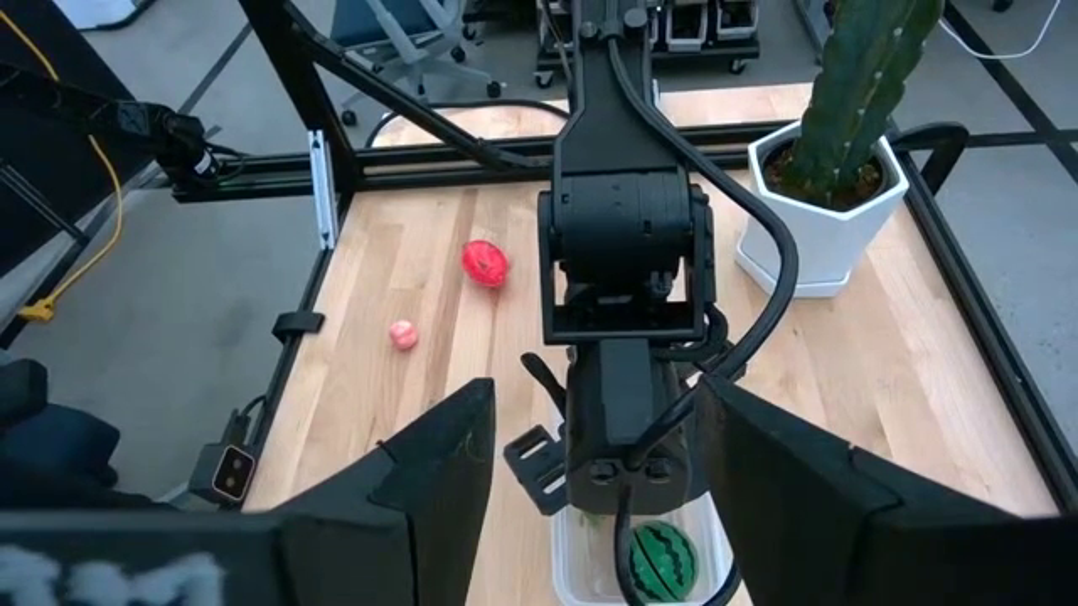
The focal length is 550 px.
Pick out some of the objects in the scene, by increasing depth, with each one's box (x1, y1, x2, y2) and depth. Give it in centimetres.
- green cactus: [782, 0, 945, 207], 40.0 cm
- green watermelon ball: [630, 520, 697, 603], 41.2 cm
- clear plastic container: [552, 493, 733, 606], 45.5 cm
- white hexagonal pot: [736, 121, 908, 298], 50.9 cm
- pink ball: [389, 320, 418, 350], 59.9 cm
- red ball: [462, 241, 509, 288], 62.2 cm
- blue office chair: [330, 0, 502, 126], 215.3 cm

